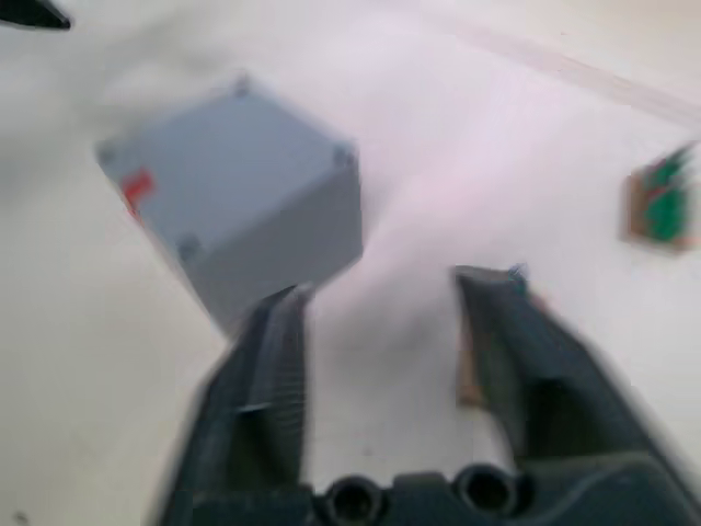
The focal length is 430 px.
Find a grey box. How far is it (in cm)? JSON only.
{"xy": [246, 192], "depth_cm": 13.7}
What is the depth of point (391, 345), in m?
0.16
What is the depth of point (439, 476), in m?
0.06
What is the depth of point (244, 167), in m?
0.14
